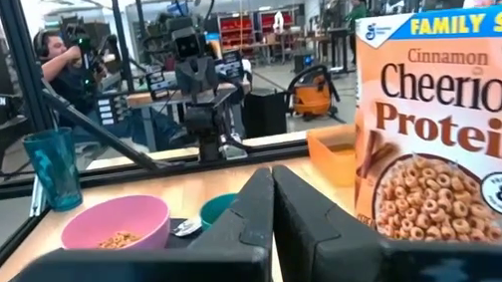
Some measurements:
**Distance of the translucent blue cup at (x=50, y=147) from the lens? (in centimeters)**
Estimated at 63.1 cm.

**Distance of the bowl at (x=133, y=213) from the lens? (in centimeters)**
Estimated at 52.2 cm.

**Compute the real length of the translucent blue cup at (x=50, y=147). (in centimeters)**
About 16.9 cm.

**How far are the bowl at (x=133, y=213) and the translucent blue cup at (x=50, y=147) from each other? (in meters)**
0.248 m

